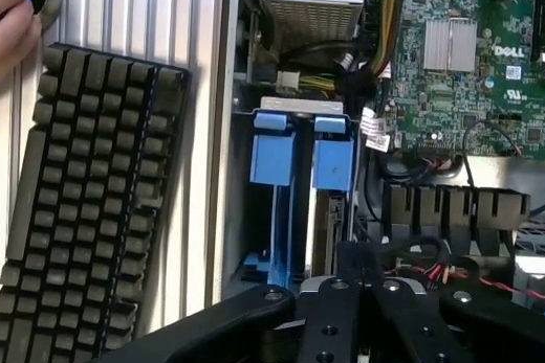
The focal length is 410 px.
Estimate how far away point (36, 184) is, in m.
0.350
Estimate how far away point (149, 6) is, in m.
0.381
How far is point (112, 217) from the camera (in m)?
0.353
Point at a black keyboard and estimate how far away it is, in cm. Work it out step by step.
Location: (99, 171)
Endpoints: (15, 204), (153, 231)
Apparent size = sqrt((153 - 15)^2 + (231 - 204)^2) = 141 px
Real size: about 11.9 cm
Distance = focal length * real size / apparent size = 410 * 11.9 / 141 = 34.6 cm
